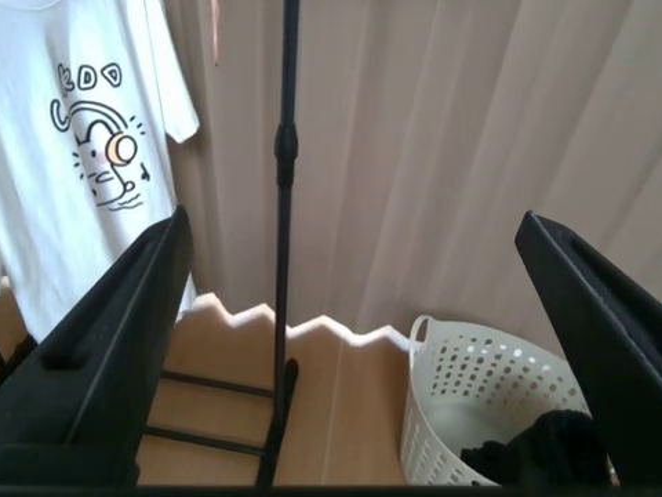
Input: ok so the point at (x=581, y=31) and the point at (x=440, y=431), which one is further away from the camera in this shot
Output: The point at (x=440, y=431).
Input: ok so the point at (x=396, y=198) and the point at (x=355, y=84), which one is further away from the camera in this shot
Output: The point at (x=396, y=198).
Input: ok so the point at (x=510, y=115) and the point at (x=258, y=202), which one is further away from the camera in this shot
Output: The point at (x=258, y=202).
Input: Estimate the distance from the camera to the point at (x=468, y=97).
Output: ~91.9cm.
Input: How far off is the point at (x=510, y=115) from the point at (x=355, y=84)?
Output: ~33.2cm.
